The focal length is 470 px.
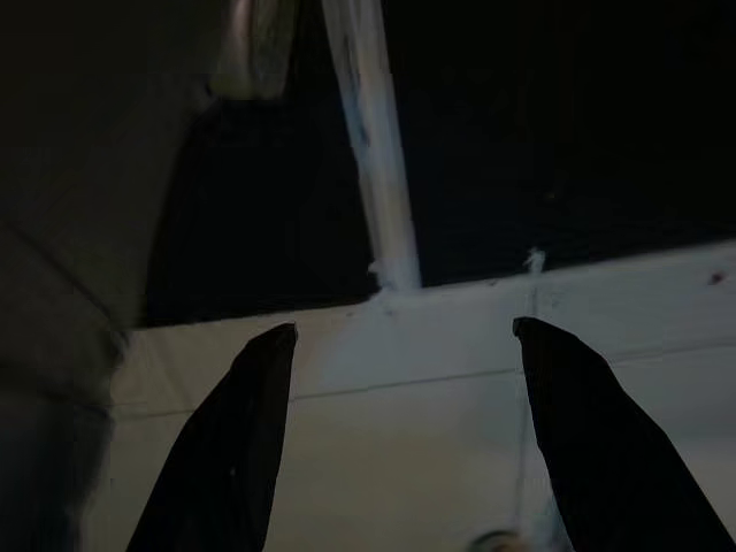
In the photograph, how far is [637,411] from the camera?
0.077 m

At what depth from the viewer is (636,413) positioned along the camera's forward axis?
0.076 m

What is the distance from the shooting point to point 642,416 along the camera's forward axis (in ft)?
0.246

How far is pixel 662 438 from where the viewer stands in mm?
71
